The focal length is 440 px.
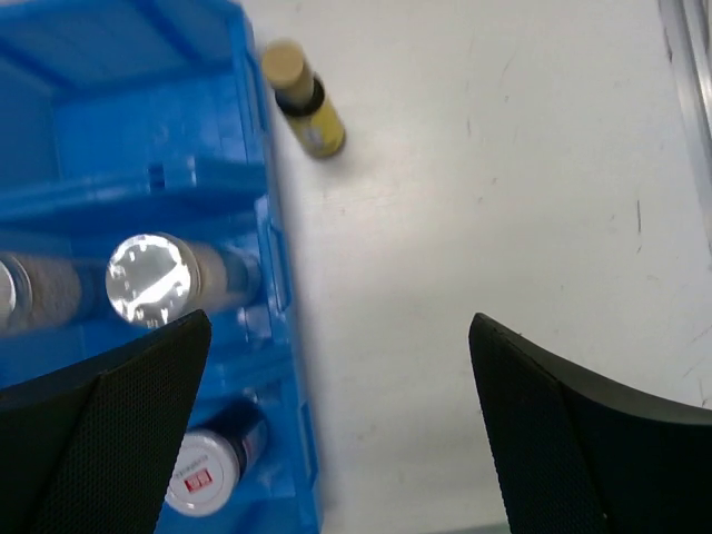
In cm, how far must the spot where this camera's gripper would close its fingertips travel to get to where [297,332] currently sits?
26.8

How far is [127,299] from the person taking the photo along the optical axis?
0.883 feet

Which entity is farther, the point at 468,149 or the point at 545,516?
the point at 468,149

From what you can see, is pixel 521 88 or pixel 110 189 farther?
pixel 521 88

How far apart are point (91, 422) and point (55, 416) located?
0.036 feet

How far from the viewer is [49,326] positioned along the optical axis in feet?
1.064

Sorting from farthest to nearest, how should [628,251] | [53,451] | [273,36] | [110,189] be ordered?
[273,36] → [628,251] → [110,189] → [53,451]

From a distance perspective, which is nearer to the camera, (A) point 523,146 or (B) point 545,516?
(B) point 545,516

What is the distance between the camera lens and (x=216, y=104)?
42.0cm

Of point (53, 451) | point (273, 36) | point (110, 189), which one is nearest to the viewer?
point (53, 451)

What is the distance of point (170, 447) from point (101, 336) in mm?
369

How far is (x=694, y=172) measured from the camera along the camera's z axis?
0.386 metres

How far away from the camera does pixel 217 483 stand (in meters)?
0.321

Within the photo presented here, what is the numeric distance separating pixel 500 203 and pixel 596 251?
9.8cm

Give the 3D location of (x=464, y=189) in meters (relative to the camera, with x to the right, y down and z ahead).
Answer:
(0.100, -0.078, 0.402)

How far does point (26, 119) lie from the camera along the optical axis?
402 millimetres

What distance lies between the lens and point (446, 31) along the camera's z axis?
404 mm

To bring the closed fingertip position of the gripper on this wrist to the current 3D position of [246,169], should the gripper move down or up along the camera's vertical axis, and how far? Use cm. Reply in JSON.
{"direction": "up", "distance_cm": 10.0}

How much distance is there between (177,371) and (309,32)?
38.9cm

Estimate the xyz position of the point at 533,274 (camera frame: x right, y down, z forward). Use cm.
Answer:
(16.2, 0.0, 39.7)

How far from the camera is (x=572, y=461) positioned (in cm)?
7.8

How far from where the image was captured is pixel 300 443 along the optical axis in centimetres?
36.3

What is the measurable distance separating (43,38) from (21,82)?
0.227 ft

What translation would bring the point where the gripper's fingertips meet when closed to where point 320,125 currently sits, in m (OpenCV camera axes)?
(-0.021, -0.131, 0.186)

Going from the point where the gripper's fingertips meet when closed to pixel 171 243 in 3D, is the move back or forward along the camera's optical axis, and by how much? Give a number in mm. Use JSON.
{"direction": "forward", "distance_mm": 120}

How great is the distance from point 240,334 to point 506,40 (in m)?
0.371

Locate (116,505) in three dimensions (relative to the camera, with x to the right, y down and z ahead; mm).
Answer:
(-52, 50, 93)
